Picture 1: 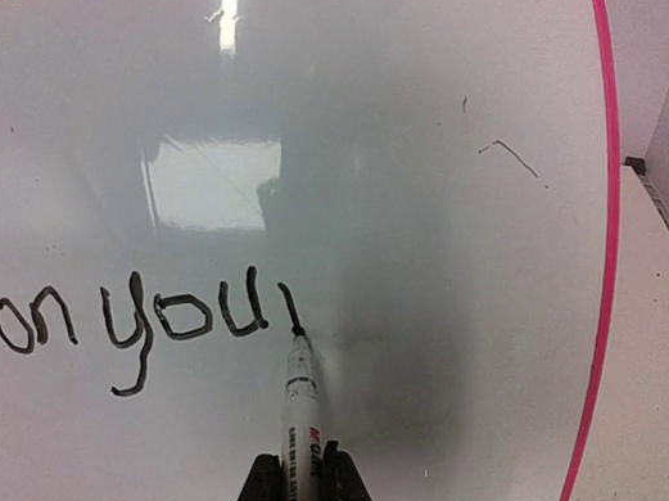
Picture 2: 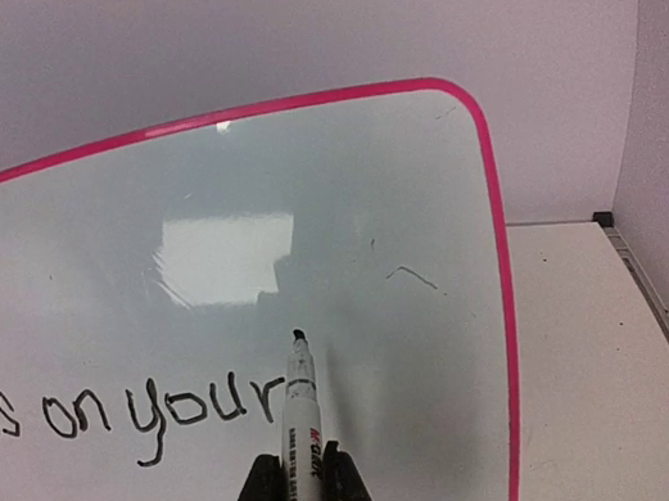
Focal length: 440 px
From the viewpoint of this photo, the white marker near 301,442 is 9.5 cm away.
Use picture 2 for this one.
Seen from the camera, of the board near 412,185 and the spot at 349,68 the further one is the spot at 349,68.
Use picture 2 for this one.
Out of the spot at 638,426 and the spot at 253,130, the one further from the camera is the spot at 638,426.
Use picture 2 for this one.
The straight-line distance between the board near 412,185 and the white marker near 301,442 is 13.2 cm.
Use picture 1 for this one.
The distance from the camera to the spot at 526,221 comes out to 14.7 cm.
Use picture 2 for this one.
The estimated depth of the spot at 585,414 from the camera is 32.5 cm.
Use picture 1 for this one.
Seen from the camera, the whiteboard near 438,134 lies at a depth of 13.9 cm.
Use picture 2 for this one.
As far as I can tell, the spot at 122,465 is 19.8 cm from the camera.
